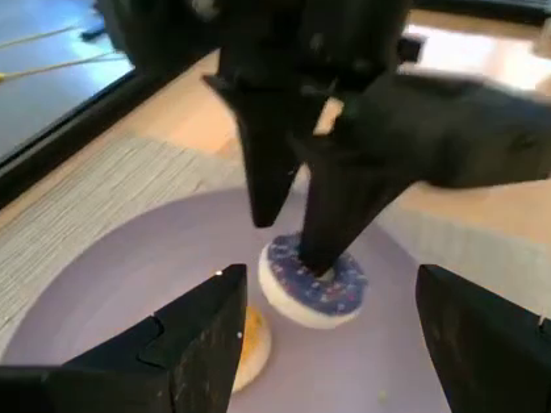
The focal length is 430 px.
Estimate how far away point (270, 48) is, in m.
0.17
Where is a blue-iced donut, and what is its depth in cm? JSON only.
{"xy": [317, 300], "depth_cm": 18.0}
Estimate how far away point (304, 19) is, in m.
0.15
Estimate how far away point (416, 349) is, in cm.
19.8
